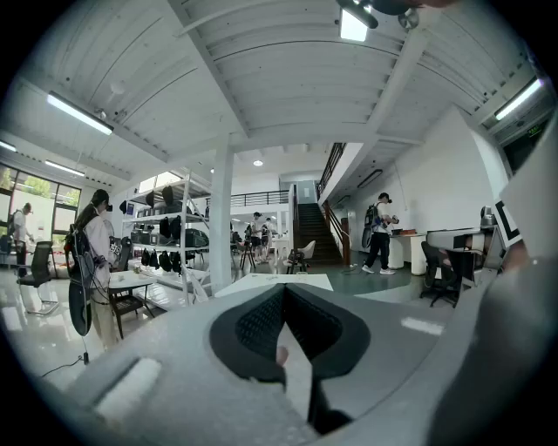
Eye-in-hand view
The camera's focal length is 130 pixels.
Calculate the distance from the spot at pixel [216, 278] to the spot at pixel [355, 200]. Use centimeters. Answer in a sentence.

The segment joining the spot at pixel [216, 278] and the spot at pixel [355, 200] has a length of 550.4 centimeters.

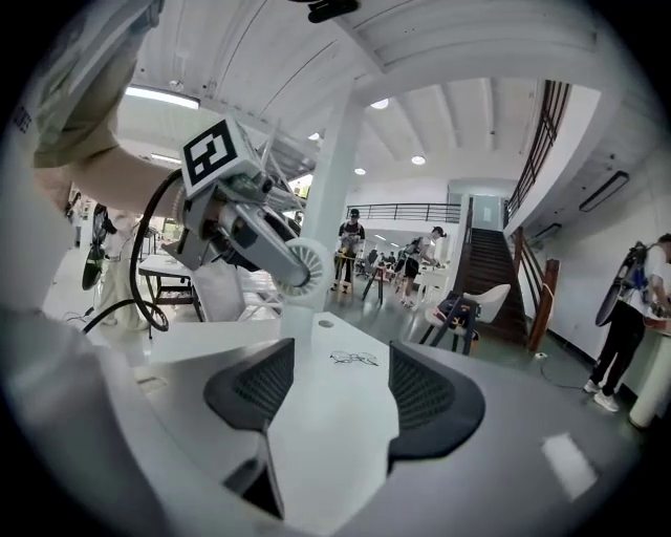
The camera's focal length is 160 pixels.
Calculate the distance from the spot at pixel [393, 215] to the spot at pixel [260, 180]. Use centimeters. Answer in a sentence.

The segment joining the spot at pixel [393, 215] and the spot at pixel [260, 180] has a length of 737.1 centimeters.

